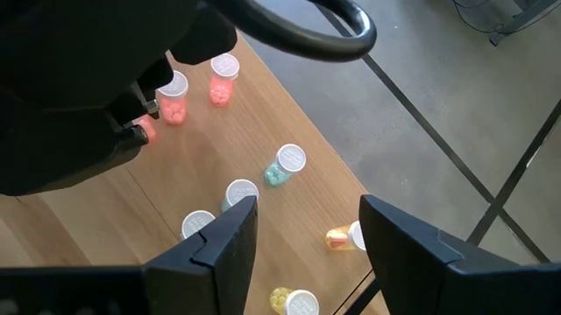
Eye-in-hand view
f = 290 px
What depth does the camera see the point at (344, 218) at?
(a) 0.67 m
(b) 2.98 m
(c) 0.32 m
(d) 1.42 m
(c) 0.32 m

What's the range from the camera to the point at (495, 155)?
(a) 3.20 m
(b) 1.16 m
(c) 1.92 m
(c) 1.92 m

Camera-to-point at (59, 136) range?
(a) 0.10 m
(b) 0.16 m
(a) 0.10 m

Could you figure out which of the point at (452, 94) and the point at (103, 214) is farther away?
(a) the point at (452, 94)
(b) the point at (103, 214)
(a) the point at (452, 94)

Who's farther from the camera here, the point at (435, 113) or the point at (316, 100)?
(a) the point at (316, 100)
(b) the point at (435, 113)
(b) the point at (435, 113)

